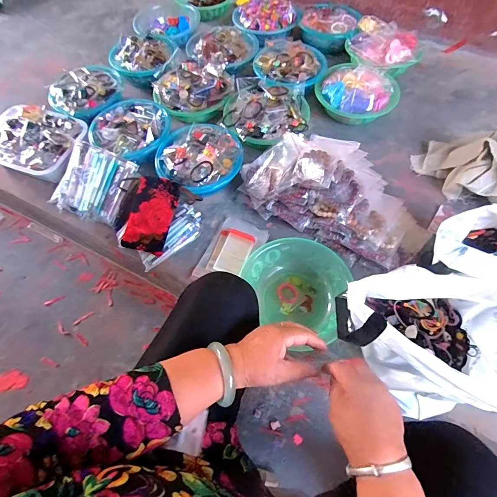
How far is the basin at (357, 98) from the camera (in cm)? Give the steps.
Edge pixels: (314, 92), (400, 92)
Physical size ≈ 25.6 cm
Size in pixels = 400 − 314 = 86 px
Focal length ≈ 320 px
Depth = focal length × physical size / size in pixels = 320 × 25.6 / 86 = 95.3 cm
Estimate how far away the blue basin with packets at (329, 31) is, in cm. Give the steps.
Edge pixels: (298, 24), (357, 24)
Physical size ≈ 20.5 cm
Size in pixels = 357 − 298 = 59 px
Depth = focal length × physical size / size in pixels = 320 × 20.5 / 59 = 111.2 cm
